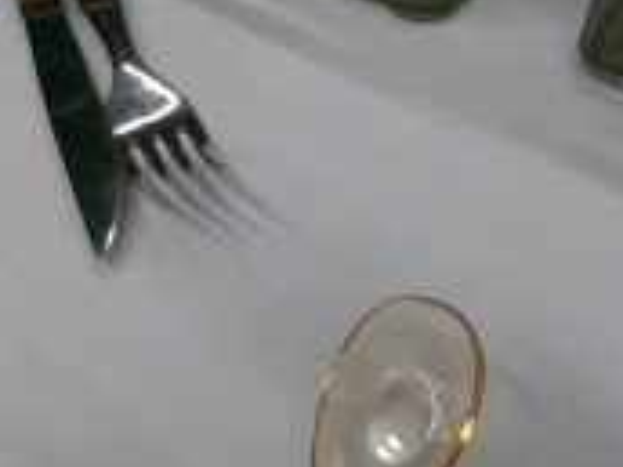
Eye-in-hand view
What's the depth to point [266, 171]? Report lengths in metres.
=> 0.19 metres
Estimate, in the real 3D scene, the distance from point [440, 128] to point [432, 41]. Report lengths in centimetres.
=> 4 centimetres
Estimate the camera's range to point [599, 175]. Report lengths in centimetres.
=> 19 centimetres
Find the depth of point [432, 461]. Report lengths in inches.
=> 6 inches
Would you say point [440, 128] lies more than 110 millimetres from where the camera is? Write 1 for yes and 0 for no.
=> 1
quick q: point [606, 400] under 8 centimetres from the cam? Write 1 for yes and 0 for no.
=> 0
